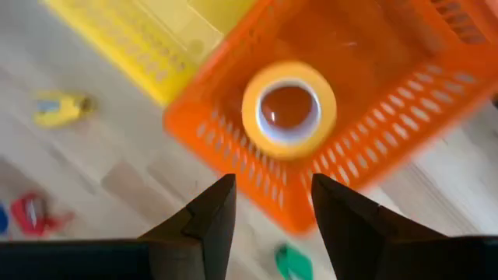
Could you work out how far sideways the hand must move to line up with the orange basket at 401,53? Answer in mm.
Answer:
I'd say 87 millimeters right.
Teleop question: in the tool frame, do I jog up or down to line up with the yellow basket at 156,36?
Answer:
Move the gripper up.
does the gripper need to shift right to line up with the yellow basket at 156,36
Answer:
No
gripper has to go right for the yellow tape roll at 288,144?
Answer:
Yes
